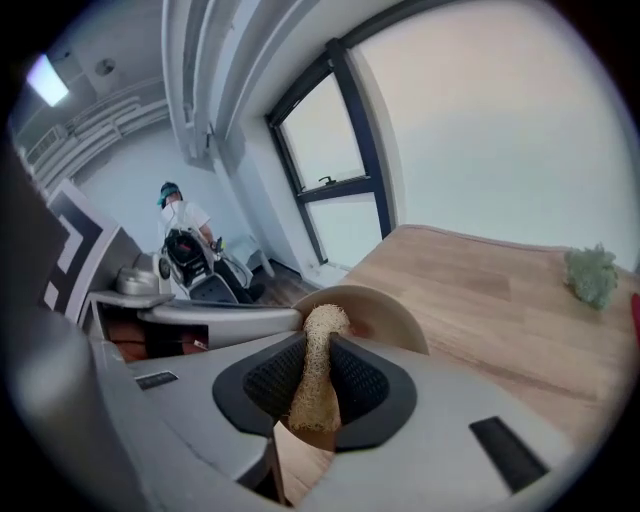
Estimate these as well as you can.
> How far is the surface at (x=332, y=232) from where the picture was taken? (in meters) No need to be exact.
1.46
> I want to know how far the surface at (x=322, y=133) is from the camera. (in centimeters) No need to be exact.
92
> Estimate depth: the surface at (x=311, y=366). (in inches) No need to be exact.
4
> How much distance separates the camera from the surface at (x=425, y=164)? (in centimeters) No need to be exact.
61
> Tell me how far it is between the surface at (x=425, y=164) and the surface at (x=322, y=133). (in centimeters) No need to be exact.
74
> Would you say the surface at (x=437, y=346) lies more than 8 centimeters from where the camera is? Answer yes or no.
Yes
